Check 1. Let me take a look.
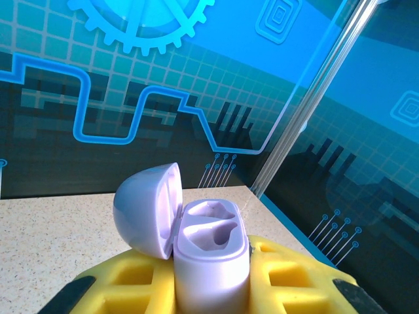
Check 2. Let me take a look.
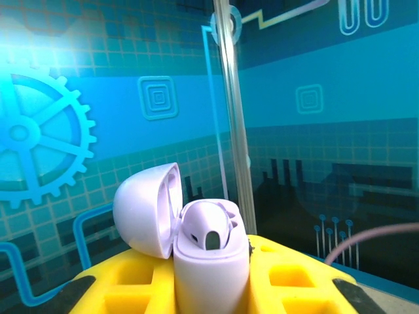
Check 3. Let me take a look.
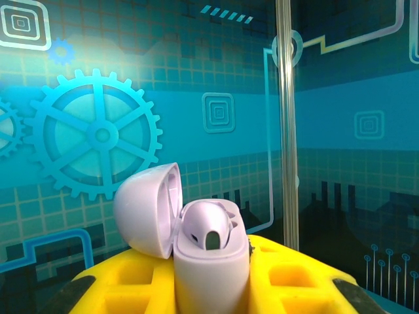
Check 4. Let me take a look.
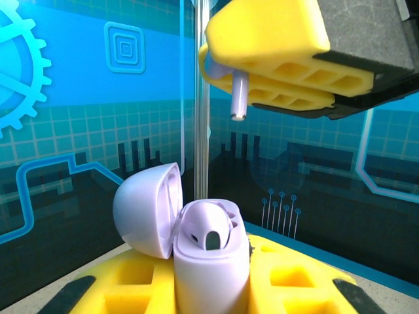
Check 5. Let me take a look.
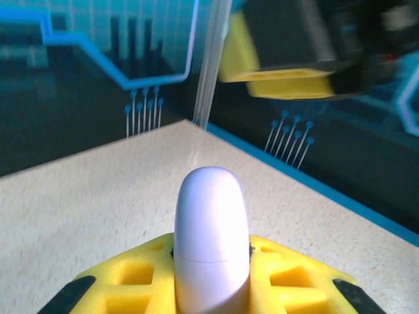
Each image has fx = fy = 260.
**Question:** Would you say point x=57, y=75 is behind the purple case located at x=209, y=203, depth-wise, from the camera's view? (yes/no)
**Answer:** yes

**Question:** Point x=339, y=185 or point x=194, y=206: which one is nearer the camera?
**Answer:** point x=194, y=206

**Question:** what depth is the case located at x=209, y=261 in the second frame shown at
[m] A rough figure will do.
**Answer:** 0.06 m

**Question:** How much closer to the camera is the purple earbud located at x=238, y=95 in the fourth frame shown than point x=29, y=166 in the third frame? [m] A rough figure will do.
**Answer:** 0.40 m

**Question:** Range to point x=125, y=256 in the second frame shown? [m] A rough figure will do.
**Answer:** 0.07 m

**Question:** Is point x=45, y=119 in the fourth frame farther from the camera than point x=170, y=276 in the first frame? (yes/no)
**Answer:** yes

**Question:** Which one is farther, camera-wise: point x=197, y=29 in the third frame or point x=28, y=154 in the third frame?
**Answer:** point x=197, y=29 in the third frame

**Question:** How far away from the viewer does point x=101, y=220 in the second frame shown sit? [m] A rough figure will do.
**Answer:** 0.60 m

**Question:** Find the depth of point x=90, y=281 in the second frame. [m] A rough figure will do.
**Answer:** 0.06 m

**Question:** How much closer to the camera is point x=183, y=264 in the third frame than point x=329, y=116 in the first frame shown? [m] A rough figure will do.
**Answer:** 0.74 m

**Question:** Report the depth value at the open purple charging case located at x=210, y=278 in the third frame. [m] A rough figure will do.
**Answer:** 0.06 m

